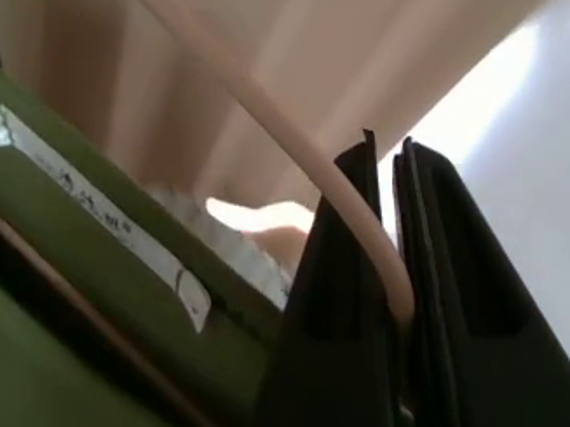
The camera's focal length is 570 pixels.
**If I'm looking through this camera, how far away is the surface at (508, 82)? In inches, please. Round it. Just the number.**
39

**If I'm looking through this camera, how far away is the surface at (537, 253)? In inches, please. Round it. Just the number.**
39

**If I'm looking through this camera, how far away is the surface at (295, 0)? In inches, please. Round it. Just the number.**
31

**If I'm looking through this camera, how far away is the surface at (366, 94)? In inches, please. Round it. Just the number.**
41

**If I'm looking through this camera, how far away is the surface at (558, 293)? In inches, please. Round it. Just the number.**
38

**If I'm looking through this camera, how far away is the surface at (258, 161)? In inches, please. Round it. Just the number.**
46

